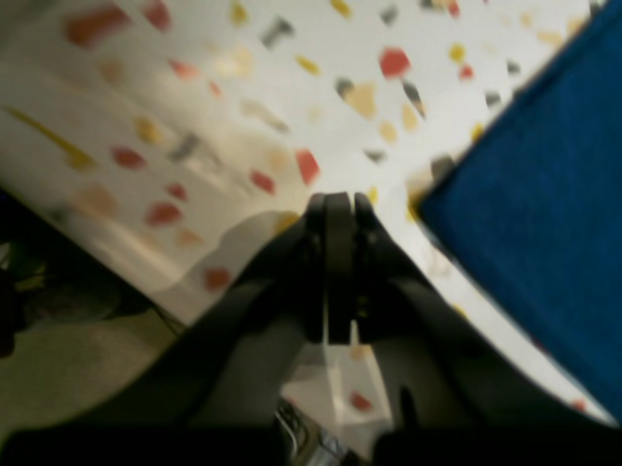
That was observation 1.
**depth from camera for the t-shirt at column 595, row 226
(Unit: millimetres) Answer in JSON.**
{"estimate_mm": 149}

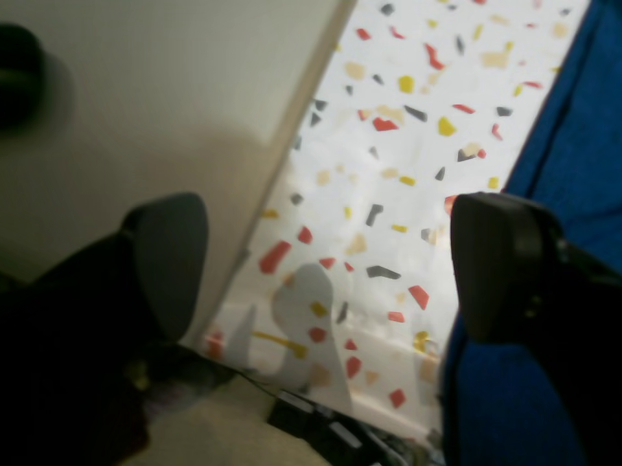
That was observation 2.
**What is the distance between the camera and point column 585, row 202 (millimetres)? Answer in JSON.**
{"estimate_mm": 207}

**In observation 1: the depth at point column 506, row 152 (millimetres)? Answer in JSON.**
{"estimate_mm": 150}

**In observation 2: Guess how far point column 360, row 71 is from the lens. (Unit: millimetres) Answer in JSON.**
{"estimate_mm": 220}

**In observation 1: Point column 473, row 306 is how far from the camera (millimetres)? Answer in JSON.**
{"estimate_mm": 142}

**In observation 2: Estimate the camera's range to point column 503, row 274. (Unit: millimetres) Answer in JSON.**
{"estimate_mm": 70}

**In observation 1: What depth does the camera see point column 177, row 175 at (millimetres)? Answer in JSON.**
{"estimate_mm": 131}

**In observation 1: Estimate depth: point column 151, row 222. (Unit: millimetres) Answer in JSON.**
{"estimate_mm": 120}

